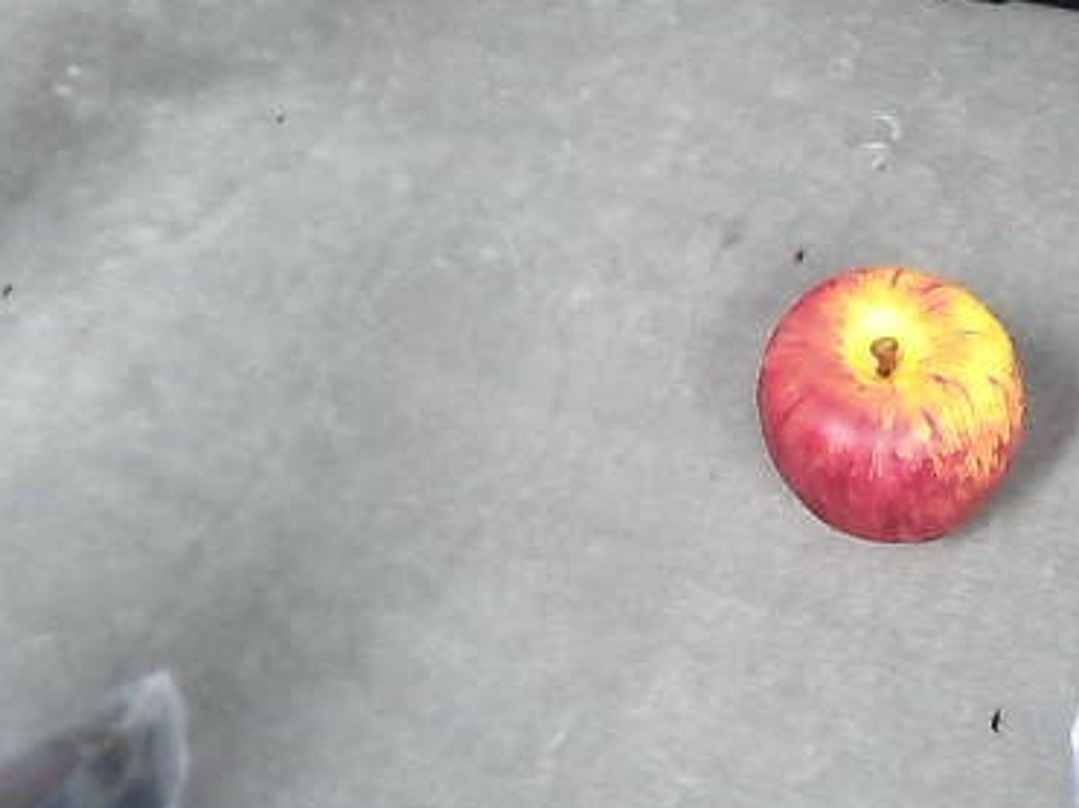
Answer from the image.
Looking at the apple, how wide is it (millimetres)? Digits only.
70
